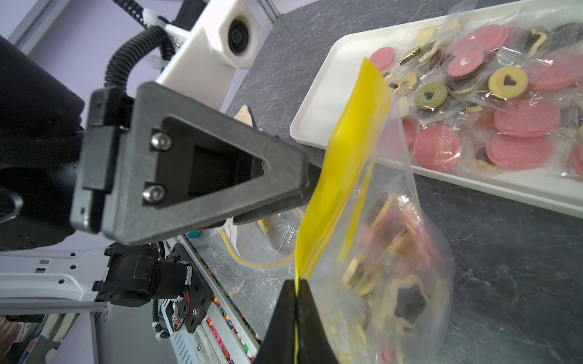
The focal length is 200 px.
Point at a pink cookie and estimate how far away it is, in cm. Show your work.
Location: (515, 153)
Endpoints: (518, 169), (519, 137)
Size in the image = sqrt((519 - 518)^2 + (169 - 137)^2) = 32 px
Real size: about 3.1 cm
Distance from the camera = focal length * real size / size in the image = 200 * 3.1 / 32 = 19.4 cm
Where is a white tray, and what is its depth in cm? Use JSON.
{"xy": [513, 187], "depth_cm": 19.6}
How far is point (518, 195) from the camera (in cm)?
18.3
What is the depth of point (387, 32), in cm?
35.4
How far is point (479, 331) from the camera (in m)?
0.178
